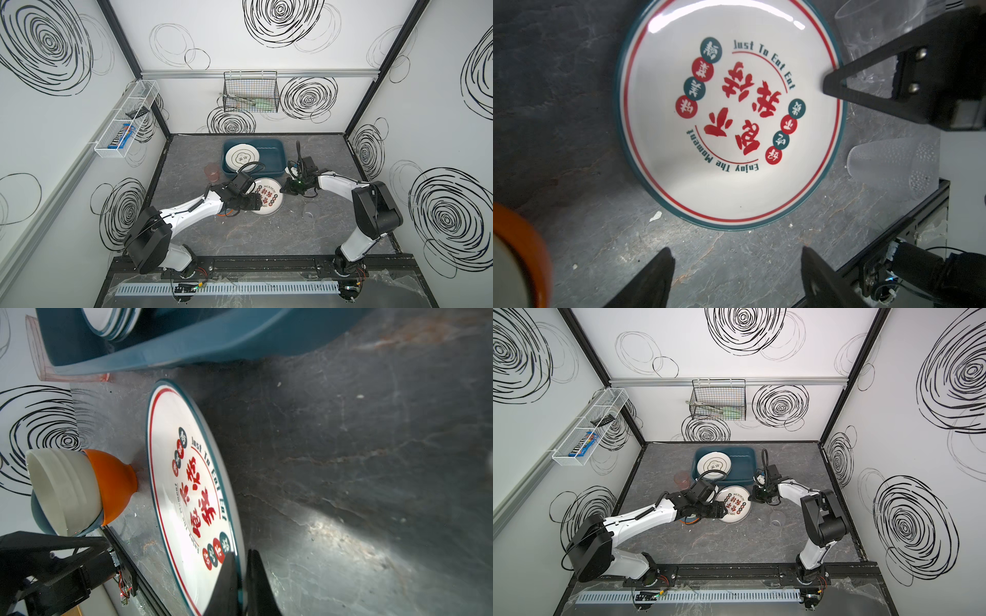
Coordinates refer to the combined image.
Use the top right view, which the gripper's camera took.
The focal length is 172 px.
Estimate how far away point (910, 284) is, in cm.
32.2
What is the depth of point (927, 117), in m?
0.127
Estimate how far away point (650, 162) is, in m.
0.137
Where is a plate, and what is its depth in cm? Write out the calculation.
Position in the image: (730, 114)
Opposite edges: (619, 115), (845, 115)
Size in the image = 845 - 619 = 226 px
Actual size ~ 20.6 cm
Depth = focal length * actual size / size in the image = 172 * 20.6 / 226 = 15.7 cm
